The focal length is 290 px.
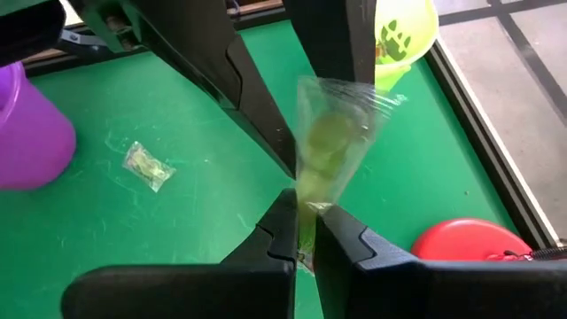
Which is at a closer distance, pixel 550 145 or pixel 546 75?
pixel 550 145

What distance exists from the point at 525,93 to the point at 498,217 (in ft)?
4.58

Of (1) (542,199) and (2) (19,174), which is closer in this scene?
(2) (19,174)

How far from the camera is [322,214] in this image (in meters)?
0.08

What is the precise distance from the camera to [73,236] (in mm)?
360

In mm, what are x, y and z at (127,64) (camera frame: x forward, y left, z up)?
(458, 250, 152)

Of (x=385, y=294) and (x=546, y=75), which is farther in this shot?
(x=546, y=75)

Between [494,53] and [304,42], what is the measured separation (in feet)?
5.80

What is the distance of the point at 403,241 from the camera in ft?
1.13

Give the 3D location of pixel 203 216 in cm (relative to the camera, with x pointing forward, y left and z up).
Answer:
(36.3, 10.1, -7.3)

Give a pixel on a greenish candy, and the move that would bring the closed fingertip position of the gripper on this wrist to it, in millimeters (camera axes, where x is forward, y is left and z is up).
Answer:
[330,141], offset (-22, -4, 24)

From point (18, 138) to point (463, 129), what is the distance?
0.53 m

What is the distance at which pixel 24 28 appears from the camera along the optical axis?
0.296 ft

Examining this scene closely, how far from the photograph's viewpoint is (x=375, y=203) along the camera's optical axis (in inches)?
14.25

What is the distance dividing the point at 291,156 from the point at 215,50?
0.135 ft

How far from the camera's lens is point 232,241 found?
35.1cm

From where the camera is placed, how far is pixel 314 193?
3.64 inches

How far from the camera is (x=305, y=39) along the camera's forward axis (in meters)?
0.11
